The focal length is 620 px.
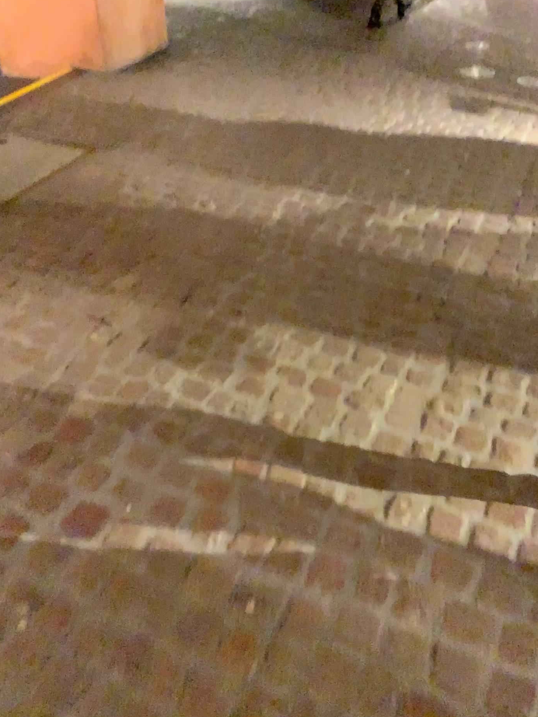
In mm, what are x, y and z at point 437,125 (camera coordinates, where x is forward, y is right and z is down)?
(4090, 1114, -1538)

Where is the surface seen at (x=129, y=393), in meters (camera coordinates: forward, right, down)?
(1.89, -0.42, 0.11)

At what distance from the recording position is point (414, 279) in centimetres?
248

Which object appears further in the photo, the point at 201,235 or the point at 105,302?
the point at 201,235

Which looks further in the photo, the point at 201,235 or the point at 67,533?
the point at 201,235

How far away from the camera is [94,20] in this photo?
444 centimetres

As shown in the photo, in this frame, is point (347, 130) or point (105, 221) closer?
point (105, 221)

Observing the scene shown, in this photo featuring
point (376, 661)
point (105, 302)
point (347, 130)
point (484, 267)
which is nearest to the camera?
point (376, 661)

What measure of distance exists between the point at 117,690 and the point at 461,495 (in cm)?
94

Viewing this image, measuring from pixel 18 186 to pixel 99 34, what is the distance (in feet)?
6.88

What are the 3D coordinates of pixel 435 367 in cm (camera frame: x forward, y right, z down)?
(206, 55, 3)

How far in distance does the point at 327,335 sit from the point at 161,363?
585 mm

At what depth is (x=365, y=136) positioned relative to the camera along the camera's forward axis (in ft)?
12.5

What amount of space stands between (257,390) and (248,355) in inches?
7.0

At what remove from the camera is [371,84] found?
485 cm

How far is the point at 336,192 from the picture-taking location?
10.2 feet

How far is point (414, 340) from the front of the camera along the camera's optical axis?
2173 mm

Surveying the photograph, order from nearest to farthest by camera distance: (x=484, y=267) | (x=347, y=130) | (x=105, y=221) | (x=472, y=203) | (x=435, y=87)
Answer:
(x=484, y=267), (x=105, y=221), (x=472, y=203), (x=347, y=130), (x=435, y=87)

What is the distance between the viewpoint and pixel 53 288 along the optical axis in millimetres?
2332

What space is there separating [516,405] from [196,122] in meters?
2.85

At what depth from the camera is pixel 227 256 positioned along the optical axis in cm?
256

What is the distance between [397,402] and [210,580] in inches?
32.2

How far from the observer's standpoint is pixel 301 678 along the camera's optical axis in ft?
4.07
